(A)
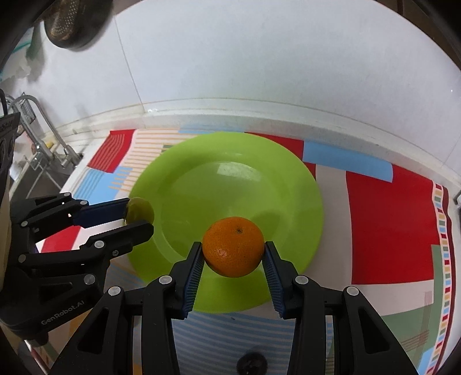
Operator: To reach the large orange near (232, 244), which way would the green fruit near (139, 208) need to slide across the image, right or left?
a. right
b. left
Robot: a
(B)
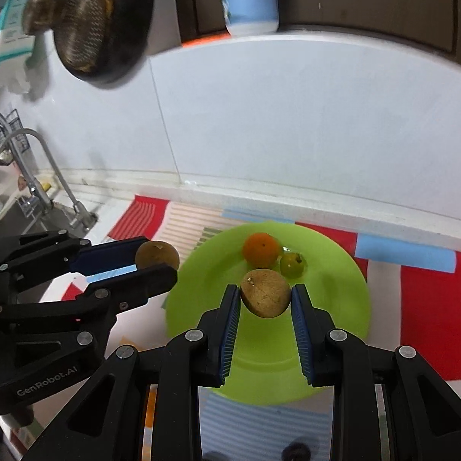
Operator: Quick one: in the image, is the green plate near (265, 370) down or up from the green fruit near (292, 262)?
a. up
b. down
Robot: b
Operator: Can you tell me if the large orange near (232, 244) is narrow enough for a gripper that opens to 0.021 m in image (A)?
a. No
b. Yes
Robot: a
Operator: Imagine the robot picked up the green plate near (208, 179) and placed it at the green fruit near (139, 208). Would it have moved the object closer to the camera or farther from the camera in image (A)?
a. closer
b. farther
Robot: a
